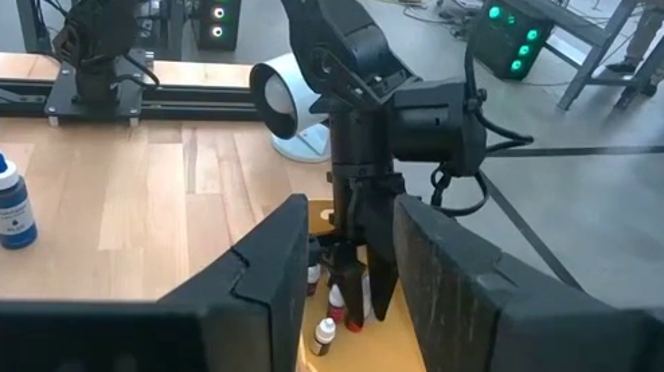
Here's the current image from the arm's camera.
In the gripper's forward direction, the gap from the tips to the small round bottle @ (325, 328) measures 21.7 cm.
The gripper, to aim squarely at the small round bottle @ (325, 328), must move in the image down.
